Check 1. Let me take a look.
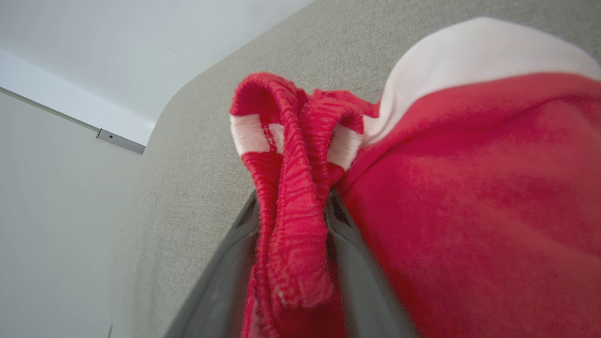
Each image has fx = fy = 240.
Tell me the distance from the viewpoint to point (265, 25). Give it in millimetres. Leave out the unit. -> 519
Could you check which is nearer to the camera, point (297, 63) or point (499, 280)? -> point (499, 280)
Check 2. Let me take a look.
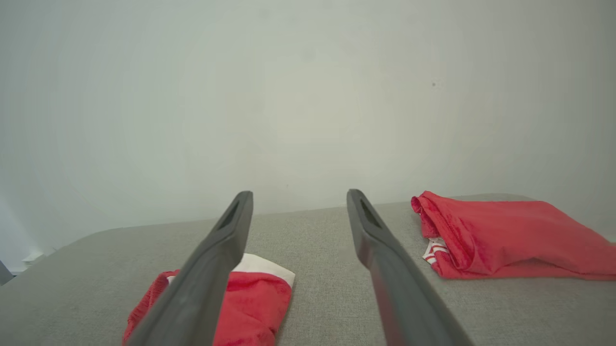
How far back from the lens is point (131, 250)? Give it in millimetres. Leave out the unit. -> 452
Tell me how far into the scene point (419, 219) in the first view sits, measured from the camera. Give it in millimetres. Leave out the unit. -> 103
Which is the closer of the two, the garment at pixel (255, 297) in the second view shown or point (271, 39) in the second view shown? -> garment at pixel (255, 297) in the second view shown
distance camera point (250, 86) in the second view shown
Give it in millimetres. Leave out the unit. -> 584
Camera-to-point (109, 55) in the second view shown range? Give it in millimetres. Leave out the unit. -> 599
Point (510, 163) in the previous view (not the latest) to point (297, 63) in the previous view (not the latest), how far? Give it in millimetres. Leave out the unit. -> 200
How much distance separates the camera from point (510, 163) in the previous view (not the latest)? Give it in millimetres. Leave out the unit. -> 92
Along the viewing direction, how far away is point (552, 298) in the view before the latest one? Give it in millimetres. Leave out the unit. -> 73
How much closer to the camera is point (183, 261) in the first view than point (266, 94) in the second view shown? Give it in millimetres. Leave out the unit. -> 348
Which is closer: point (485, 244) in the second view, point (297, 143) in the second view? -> point (485, 244) in the second view
